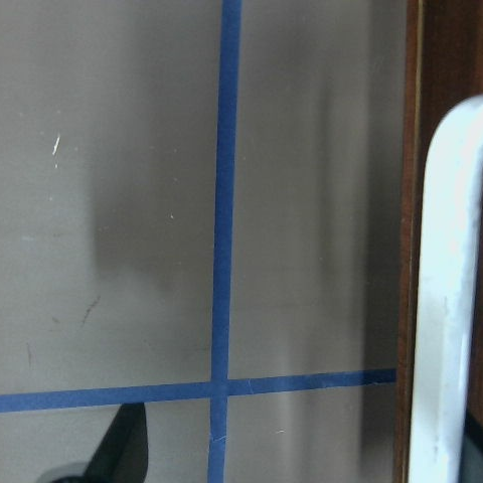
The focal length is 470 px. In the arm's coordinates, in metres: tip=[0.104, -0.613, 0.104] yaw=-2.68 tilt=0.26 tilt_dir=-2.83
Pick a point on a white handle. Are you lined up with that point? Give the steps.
White handle: at (447, 303)
Spot straight below the gripper: (222, 317)
Offset right in the image ≈ 0.038 m
Offset up in the image ≈ 0.043 m
Image right, in the arm's axes = (cos(yaw), sin(yaw)) = (cos(-2.68), sin(-2.68)) = (-0.895, -0.445)
Image up, in the arm's axes = (-sin(yaw), cos(yaw)) = (0.445, -0.895)
Move = offset right * image right + offset up * image up = 0.038 * (-0.895, -0.445) + 0.043 * (0.445, -0.895) = (-0.015, -0.055) m
New position = tip + move = (0.104, -0.613) + (-0.015, -0.055) = (0.089, -0.668) m
Length of the move = sqrt((-0.015)^2 + (-0.055)^2) = 0.057 m
Lined up (within 0.02 m)? 0.057 >= 0.02, so no
